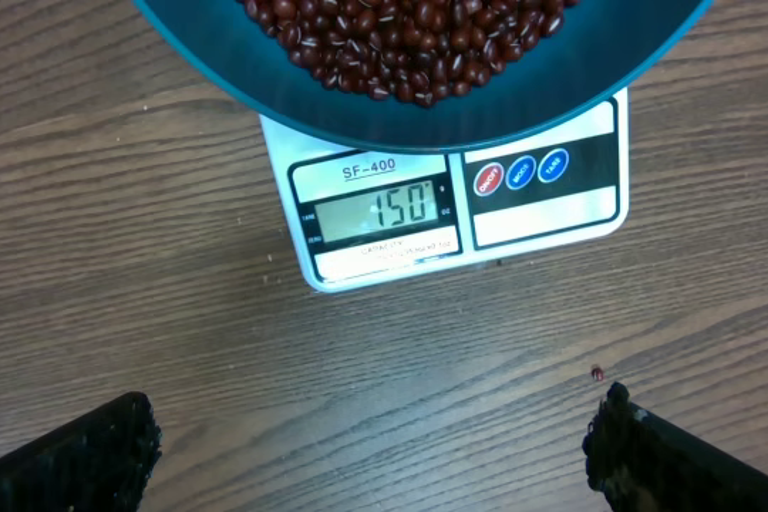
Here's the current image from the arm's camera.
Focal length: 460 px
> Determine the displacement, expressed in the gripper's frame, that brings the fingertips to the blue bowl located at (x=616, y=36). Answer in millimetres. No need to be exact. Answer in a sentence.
Using the gripper's own axes, the move from the fingertips to the blue bowl located at (x=616, y=36) is 69 millimetres to the right, 71 millimetres up and 77 millimetres forward.
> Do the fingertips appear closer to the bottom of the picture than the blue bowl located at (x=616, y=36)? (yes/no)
Yes.
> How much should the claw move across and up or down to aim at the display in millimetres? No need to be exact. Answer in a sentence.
Jog 7 millimetres to the right and 2 millimetres up.
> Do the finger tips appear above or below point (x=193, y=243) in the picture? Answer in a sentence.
The finger tips appear below point (x=193, y=243) in the picture.
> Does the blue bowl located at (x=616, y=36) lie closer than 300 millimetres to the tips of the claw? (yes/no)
Yes.
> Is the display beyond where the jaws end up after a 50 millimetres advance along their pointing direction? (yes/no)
Yes.
